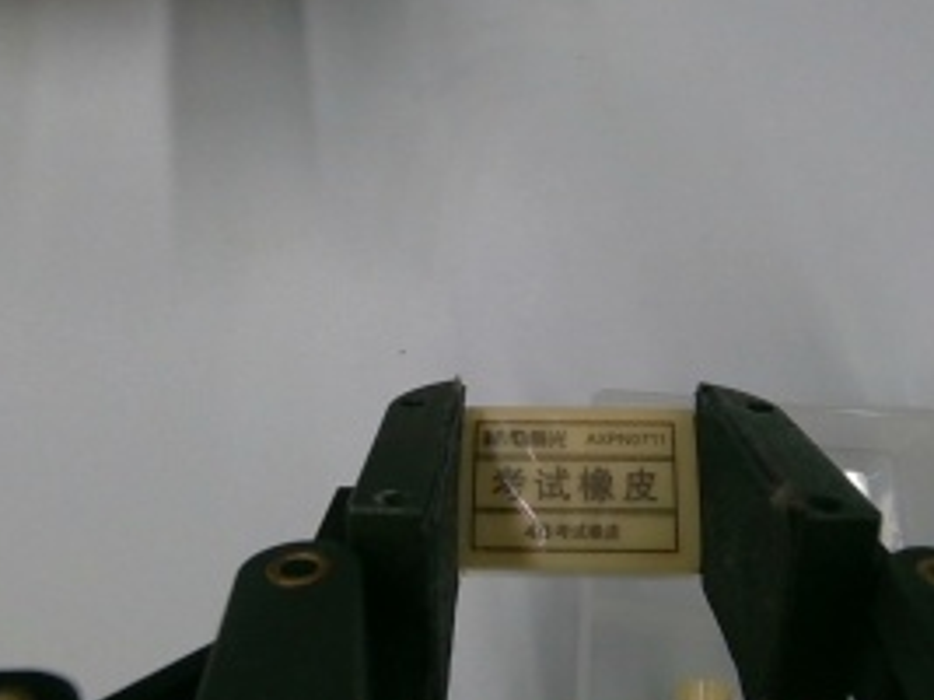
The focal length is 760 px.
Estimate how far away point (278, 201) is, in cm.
20.4
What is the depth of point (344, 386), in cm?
18.1
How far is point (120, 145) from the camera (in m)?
0.213
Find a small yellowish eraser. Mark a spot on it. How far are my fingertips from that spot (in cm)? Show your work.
Where the fingertips would meet: at (562, 432), depth ≈ 11.2 cm
Small yellowish eraser: at (578, 498), depth ≈ 8.4 cm
Ahead = object depth − fingertip depth = 8.4 − 11.2 = -2.8 cm
Right of the fingertips ≈ 0.0 cm
Down from the fingertips ≈ 0.6 cm
Straight-line distance = √(ahead² + right² + down²) = √((-2.8)² + 0.0² + 0.6²) = 2.9 cm
